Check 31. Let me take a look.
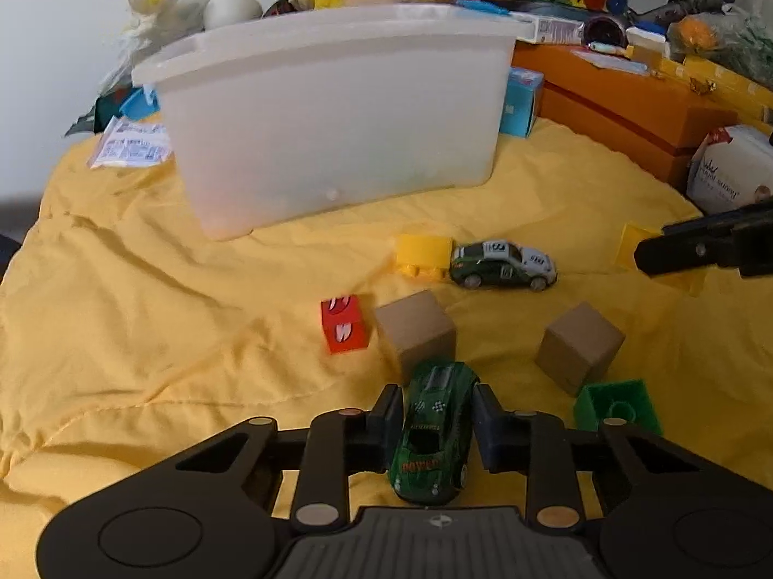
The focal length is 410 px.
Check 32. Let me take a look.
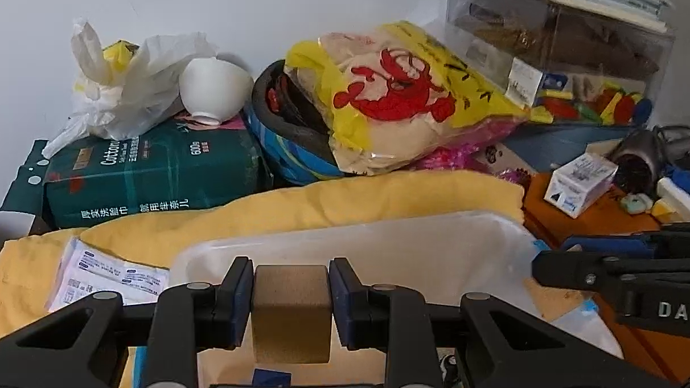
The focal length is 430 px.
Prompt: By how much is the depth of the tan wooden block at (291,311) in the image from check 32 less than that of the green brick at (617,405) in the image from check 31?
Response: 27 mm.

